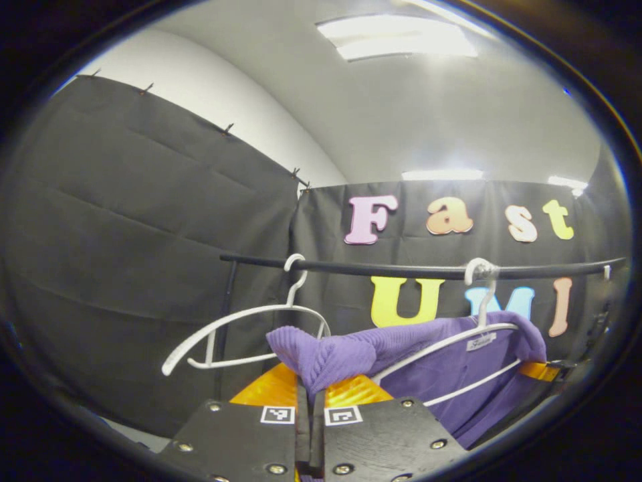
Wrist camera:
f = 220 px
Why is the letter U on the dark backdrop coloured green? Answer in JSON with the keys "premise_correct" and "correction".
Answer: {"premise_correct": false, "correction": "The letter U is yellow, not green."}
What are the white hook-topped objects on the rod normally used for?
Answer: Hanging up clothes
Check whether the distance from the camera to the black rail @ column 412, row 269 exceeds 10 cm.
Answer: Yep
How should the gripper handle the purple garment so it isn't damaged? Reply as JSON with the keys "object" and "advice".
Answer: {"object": "purple garment", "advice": "Pinch the fabric gently and move it slowly, without yanking it, so it doesn't stretch or snag."}
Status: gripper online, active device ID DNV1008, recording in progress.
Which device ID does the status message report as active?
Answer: The active device ID is DNV1008.
